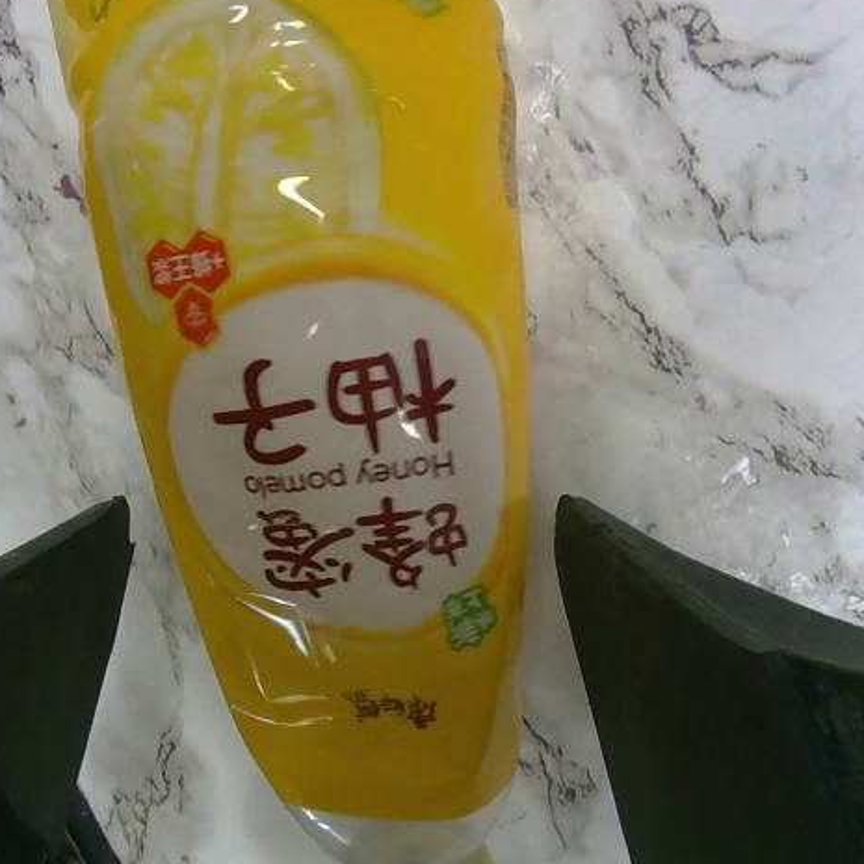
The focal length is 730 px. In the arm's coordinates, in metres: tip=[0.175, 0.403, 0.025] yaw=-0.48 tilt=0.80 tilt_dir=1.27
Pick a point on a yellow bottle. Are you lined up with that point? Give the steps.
Yellow bottle: pixel (298, 134)
Where the gripper would land if it went straight down: (339, 518)
Error right in the image ≈ 0.007 m, ignoring height (the point only appears left of the landing spot because of the viewpoint)
Error up in the image ≈ 0.061 m
Image right, in the arm's axes = (cos(yaw), sin(yaw)) = (cos(-0.48), sin(-0.48)) = (0.887, -0.462)
Image up, in the arm's axes = (-sin(yaw), cos(yaw)) = (0.462, 0.887)
Move = error right * image right + error up * image up = 0.007 * (0.887, -0.462) + 0.061 * (0.462, 0.887) = (0.034, 0.051) m
New position = tip + move = (0.175, 0.403) + (0.034, 0.051) = (0.209, 0.454) m
Length of the move = sqrt(0.034^2 + 0.051^2) = 0.061 m
Lined up (within 0.02 m)? 0.061 >= 0.02, so no
